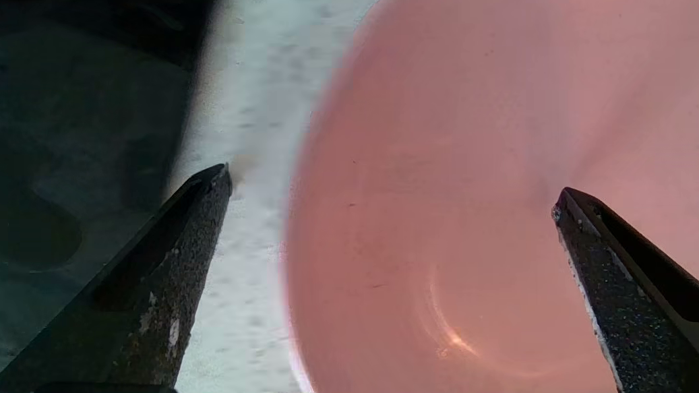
Along the camera's viewing axis, point [579, 65] is 12.2 cm out.
Along the camera's viewing axis, point [522, 269] is 13.8 cm out.
The offset in depth of point [652, 89] relative to point [148, 348] is 5.0 cm.
A string stretched from point [652, 89] to point [579, 65] would measure 2.4 cm.
